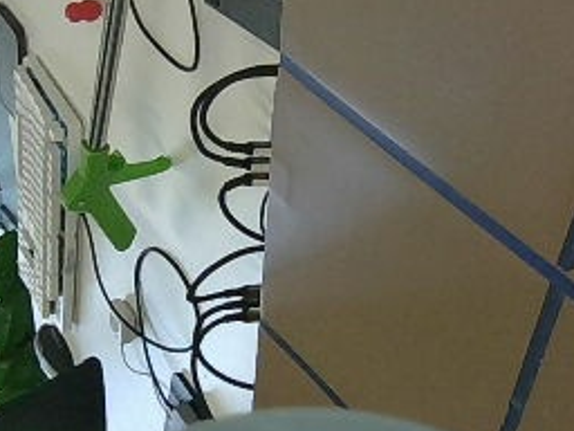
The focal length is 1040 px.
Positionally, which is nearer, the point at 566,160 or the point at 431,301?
the point at 566,160

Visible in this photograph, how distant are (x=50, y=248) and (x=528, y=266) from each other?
36.35 inches

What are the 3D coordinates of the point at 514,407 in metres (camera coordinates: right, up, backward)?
(0.130, -0.110, -0.602)

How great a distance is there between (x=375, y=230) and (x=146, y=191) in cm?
49.8

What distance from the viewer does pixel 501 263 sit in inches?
22.38

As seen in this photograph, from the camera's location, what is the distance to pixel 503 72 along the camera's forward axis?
51.7 cm

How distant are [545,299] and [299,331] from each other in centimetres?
27.1

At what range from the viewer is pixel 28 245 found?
144.9 cm

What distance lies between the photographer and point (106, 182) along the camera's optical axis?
38.87 inches

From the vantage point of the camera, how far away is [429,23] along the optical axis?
54.7 cm

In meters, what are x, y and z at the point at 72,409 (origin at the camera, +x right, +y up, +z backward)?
(-0.213, -0.193, -1.019)

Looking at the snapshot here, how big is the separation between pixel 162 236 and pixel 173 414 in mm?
250

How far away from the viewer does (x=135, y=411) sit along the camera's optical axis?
54.32 inches

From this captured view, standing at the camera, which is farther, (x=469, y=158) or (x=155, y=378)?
(x=155, y=378)

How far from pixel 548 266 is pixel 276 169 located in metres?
0.240

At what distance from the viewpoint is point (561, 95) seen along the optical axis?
49.2 centimetres

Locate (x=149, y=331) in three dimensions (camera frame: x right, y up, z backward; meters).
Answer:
(-0.166, -0.139, -1.240)

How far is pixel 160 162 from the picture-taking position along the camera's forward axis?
101.6cm

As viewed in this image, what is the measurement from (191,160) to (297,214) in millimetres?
284

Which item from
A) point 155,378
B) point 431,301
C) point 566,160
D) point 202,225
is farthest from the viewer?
point 155,378

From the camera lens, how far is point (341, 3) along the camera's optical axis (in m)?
0.601

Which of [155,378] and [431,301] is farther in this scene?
[155,378]

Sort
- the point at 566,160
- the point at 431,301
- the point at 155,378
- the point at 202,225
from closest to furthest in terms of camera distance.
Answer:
the point at 566,160 → the point at 431,301 → the point at 202,225 → the point at 155,378
